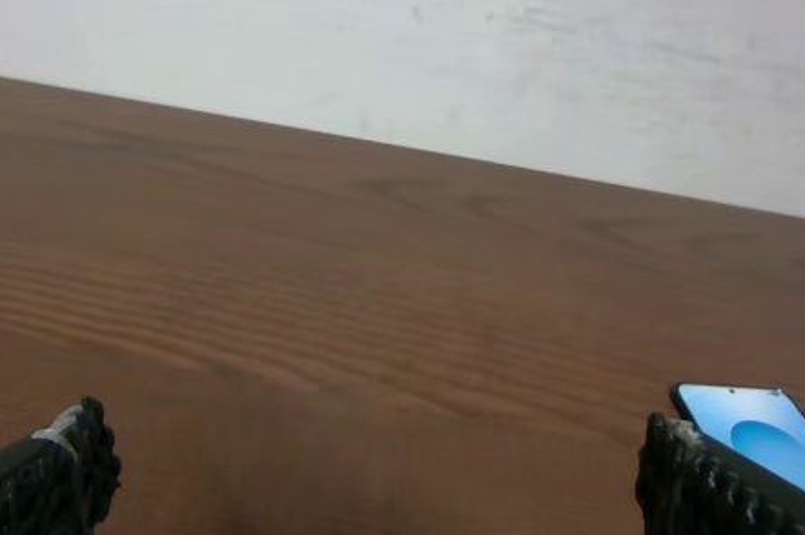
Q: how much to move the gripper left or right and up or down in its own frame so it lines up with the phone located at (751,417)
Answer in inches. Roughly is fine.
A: You'd move 8 in right and 7 in down.
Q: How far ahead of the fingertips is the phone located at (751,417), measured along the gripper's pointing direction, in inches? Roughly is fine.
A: Around 7 in forward.
